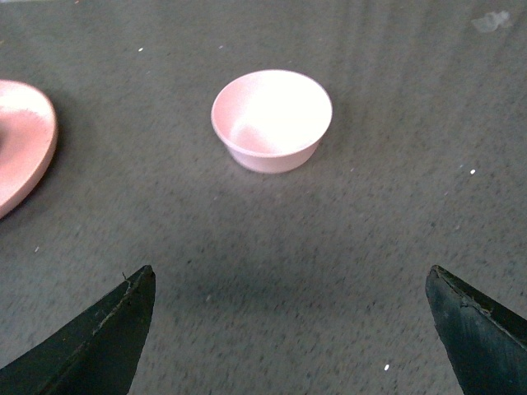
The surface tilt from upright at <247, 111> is 31 deg.
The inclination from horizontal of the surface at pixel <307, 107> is 66 deg.
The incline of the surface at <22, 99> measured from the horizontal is 38 deg.
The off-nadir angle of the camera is 35 deg.
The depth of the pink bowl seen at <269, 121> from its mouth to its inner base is 5 cm.
